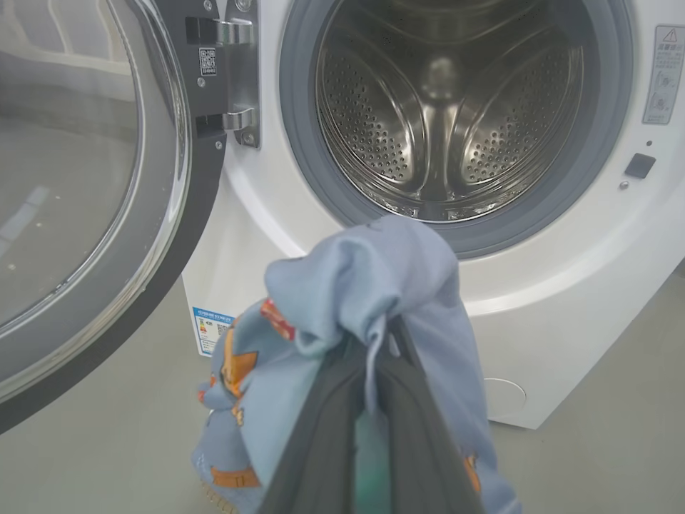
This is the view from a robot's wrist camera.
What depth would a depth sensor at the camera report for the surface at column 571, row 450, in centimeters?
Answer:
54.3
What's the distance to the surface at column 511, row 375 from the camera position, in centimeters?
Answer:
48.4
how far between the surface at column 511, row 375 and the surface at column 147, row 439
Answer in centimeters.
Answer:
51.3
